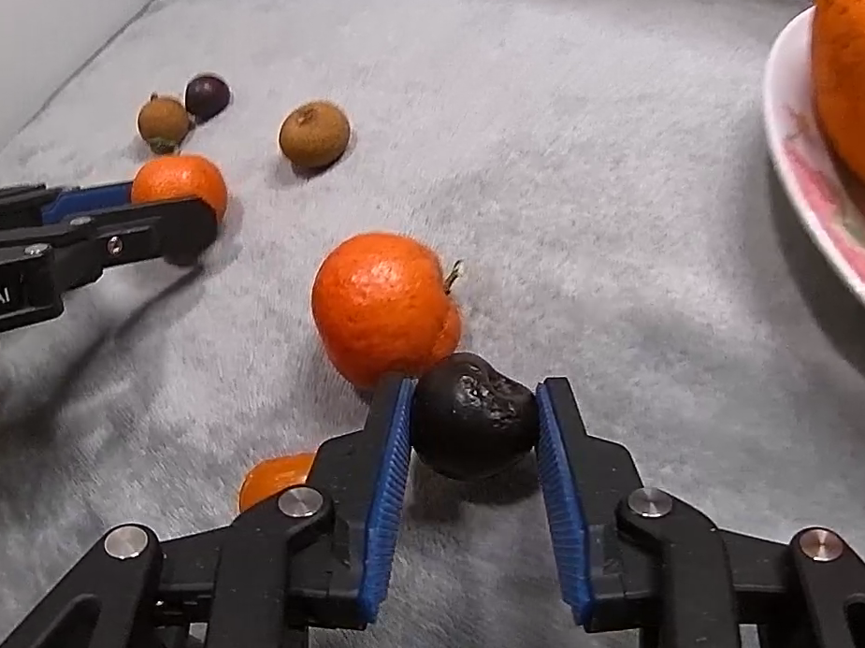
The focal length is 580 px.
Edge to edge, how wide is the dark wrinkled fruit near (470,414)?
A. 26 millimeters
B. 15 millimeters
A. 26 millimeters
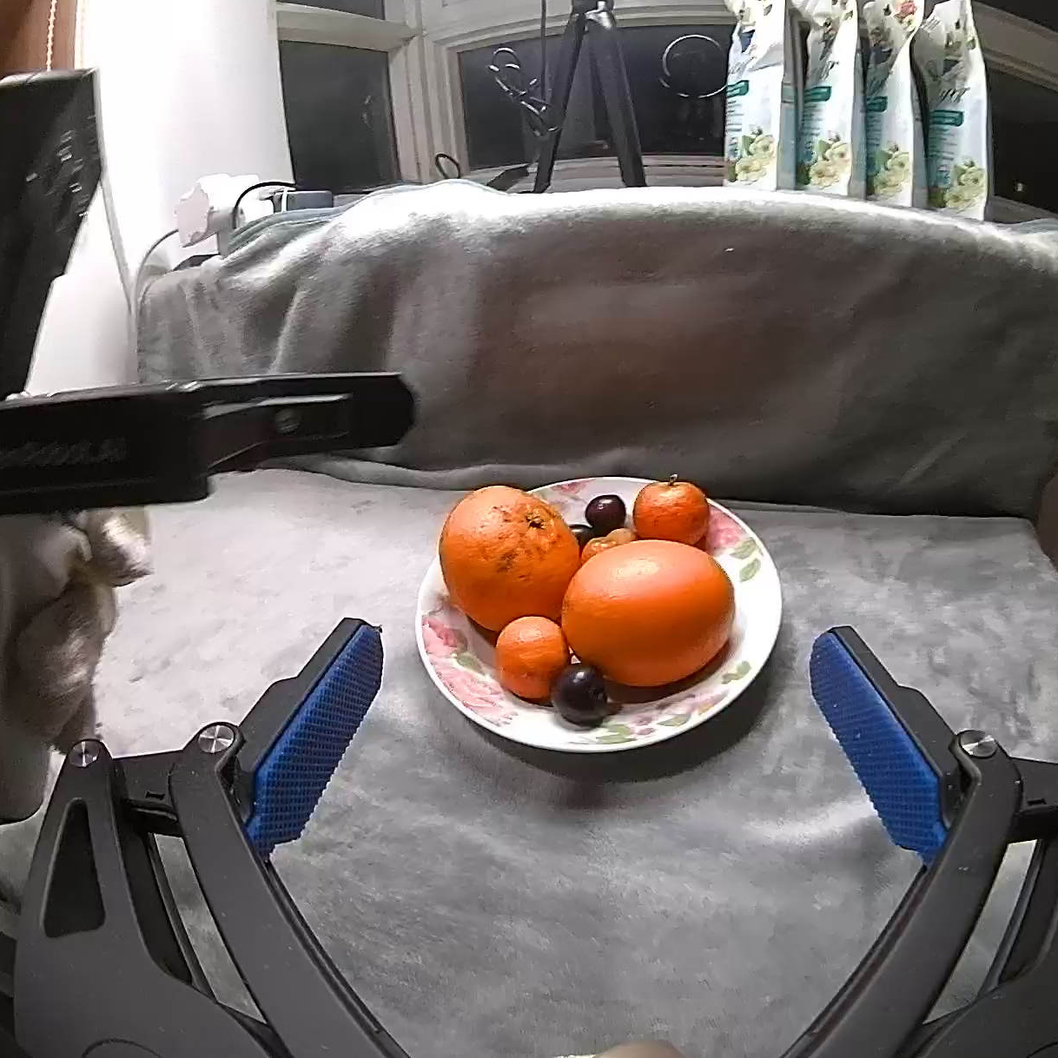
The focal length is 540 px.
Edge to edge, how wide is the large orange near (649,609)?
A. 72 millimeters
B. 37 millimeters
A. 72 millimeters
